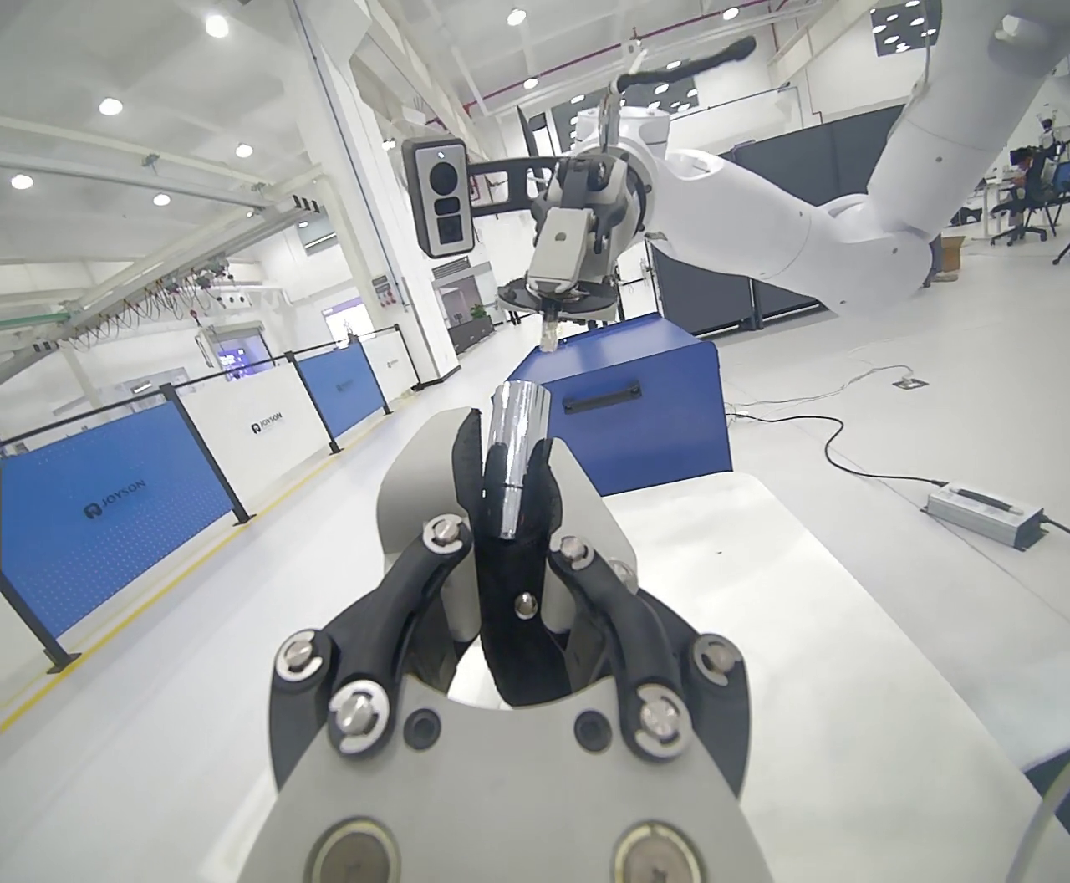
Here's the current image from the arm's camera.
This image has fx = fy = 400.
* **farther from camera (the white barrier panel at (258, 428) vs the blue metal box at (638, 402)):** the white barrier panel
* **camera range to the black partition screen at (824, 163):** 2873 mm
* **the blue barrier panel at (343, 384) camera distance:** 4861 mm
